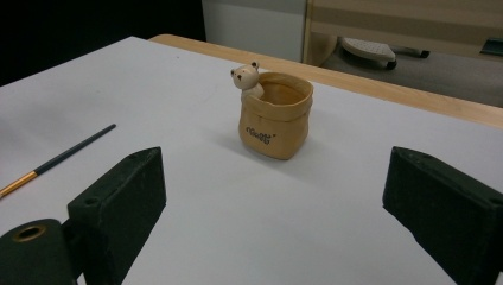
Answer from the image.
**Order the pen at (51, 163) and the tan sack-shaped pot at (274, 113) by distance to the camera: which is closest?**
tan sack-shaped pot

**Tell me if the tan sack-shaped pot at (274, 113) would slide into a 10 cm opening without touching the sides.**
Yes

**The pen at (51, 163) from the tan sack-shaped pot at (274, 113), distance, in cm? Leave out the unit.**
27.6

